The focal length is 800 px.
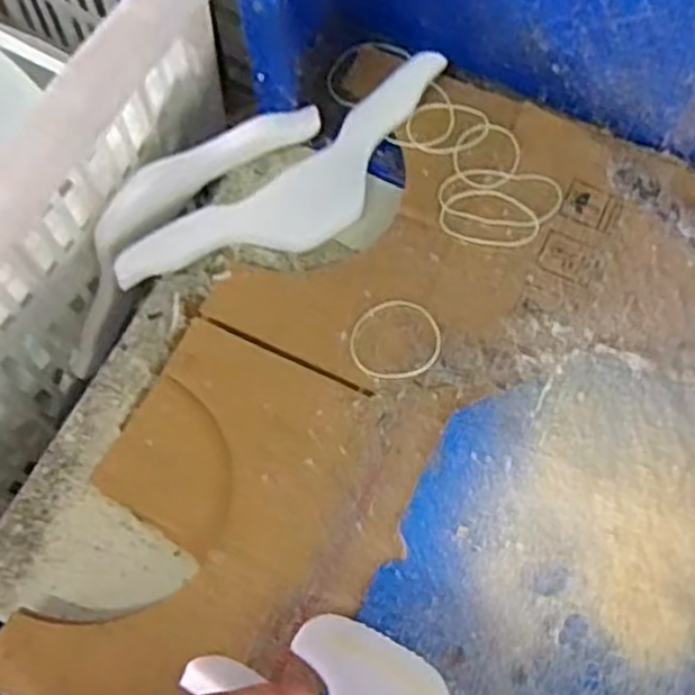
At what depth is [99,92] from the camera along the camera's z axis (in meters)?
0.455

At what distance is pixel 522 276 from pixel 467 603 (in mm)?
217

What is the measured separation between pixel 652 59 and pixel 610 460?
0.256 metres

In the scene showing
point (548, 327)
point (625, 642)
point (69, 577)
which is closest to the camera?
point (625, 642)

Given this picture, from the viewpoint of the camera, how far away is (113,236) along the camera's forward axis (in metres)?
0.546

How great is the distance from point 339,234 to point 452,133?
4.27 inches

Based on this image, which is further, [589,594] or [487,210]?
[487,210]

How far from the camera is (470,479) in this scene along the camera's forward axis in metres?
0.462

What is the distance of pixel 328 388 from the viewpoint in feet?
1.630

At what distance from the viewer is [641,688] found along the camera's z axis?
41.0 cm

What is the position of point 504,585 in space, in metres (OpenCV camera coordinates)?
(0.090, 0.137, 0.438)

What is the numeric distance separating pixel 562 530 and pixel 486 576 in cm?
5.2

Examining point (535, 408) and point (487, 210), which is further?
point (487, 210)

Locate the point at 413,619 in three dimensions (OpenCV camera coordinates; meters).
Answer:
(0.038, 0.154, 0.434)

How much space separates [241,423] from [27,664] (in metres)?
0.175

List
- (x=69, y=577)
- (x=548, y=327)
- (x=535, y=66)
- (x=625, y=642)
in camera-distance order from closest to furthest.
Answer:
1. (x=625, y=642)
2. (x=69, y=577)
3. (x=548, y=327)
4. (x=535, y=66)

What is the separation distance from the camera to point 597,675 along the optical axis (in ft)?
1.358

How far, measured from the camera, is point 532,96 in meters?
0.594

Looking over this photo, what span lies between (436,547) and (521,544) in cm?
4.9

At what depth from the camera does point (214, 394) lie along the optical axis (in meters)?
0.495

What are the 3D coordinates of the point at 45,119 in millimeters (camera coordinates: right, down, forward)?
(-151, -112, 439)

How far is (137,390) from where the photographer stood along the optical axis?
511mm
